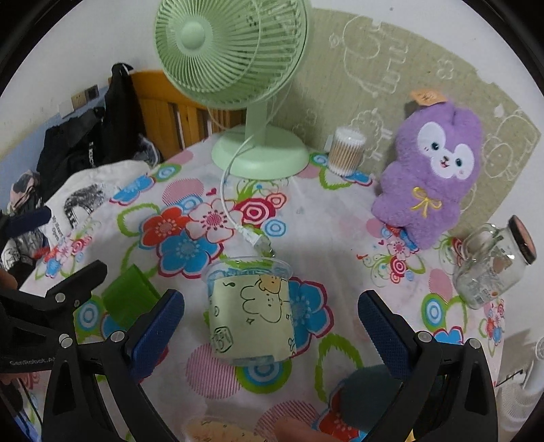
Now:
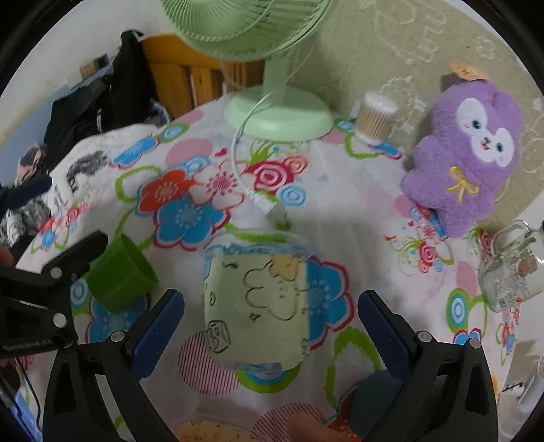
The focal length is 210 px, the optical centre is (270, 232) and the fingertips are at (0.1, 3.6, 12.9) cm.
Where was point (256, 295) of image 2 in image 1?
[250, 304]
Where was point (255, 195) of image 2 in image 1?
[243, 229]
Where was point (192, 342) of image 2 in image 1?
[197, 353]
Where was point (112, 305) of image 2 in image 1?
[124, 324]
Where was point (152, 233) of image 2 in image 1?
[156, 264]
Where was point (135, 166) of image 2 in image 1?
[134, 203]
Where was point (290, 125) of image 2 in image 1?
[271, 164]
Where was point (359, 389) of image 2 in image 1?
[346, 386]
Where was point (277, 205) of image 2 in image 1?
[262, 236]
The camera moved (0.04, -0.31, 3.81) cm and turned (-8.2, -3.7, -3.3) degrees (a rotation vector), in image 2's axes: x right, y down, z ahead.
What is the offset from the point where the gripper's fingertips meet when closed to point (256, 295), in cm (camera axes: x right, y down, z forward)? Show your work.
Same point in image 1: (250, 304)
Lens distortion: too large to triangulate
Depth ≈ 9.9 cm
Right of the camera = (x − centre x) × depth ÷ focal length = (256 − 270) × 9.9 ÷ 210 = -0.7 cm
Down from the camera = (y − centre y) × depth ÷ focal length = (295 − 232) × 9.9 ÷ 210 = 3.0 cm
Offset = (right, down, depth) − fingertips = (-0.7, 3.0, 9.9) − (0.1, 3.6, 12.9) = (-0.8, -0.6, -3.0) cm
Between the fingers? maybe
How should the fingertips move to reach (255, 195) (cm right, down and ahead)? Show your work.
Same point in image 1: (243, 229)
Lens distortion: small
With the camera's turn undone = (243, 229) rotated by (8.2, 3.7, 3.3) degrees = (258, 198)
Parallax in x = 258 − 255 = 3 px, too small to triangulate
Depth ≈ 19.5 cm
Right of the camera = (x − centre x) × depth ÷ focal length = (255 − 270) × 19.5 ÷ 210 = -1.4 cm
Down from the camera = (y − centre y) × depth ÷ focal length = (195 − 232) × 19.5 ÷ 210 = -3.4 cm
Offset = (right, down, depth) − fingertips = (-1.4, -3.4, 19.5) − (0.1, 3.6, 12.9) = (-1.5, -7.0, 6.6) cm
Between the fingers? no
